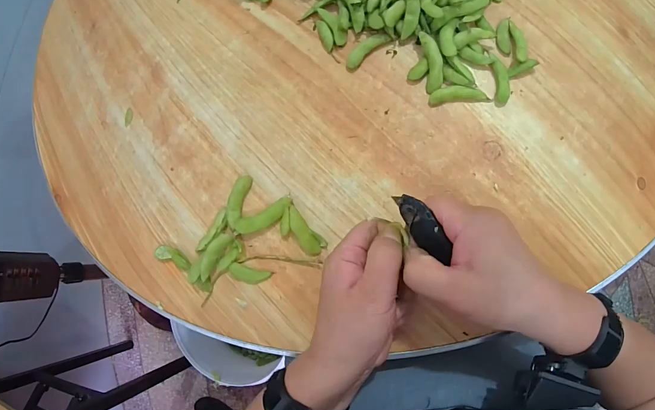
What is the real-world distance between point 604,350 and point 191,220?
0.369m

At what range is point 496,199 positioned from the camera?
0.958 feet

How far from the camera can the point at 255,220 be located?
32.3cm

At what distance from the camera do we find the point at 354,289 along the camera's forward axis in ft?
0.762

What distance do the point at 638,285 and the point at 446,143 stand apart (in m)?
1.119

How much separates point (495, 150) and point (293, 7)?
25.5 cm

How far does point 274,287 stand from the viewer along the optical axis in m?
0.324

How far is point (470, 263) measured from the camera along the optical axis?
0.668 feet

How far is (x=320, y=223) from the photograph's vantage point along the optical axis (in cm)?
31.9

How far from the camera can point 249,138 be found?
1.122ft

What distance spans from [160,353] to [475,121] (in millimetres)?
1346

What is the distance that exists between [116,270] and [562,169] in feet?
1.560

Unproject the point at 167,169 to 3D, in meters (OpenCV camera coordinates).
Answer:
(-0.170, -0.037, 0.359)

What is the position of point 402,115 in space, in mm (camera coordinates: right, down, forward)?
(65, -80, 316)

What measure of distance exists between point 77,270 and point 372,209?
0.856 m

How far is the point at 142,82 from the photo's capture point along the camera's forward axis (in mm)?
381

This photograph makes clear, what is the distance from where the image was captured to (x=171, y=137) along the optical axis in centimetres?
36.3

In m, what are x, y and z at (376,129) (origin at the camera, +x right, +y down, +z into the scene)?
(0.042, -0.067, 0.319)
